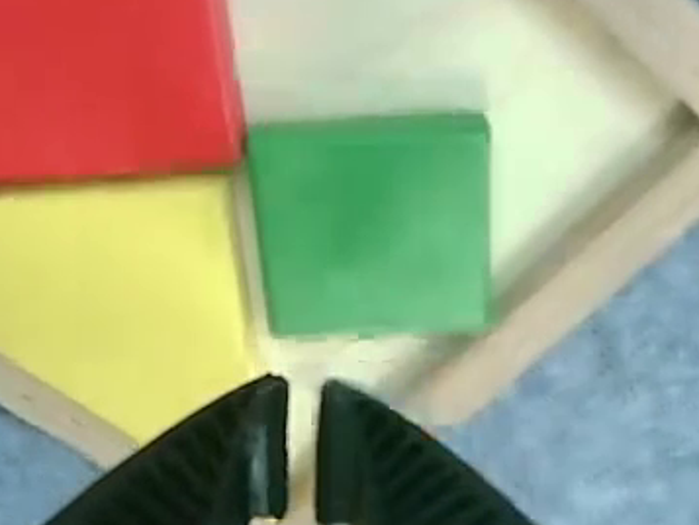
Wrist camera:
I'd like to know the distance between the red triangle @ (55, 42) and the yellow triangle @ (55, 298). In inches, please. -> about 1.6 in
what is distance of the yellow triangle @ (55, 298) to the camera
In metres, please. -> about 0.141 m
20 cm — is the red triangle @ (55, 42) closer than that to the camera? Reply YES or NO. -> YES
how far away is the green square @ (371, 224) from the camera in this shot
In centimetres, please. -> about 13.2 cm
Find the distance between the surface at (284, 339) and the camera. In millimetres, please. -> about 151 mm
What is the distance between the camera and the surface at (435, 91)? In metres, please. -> about 0.130 m
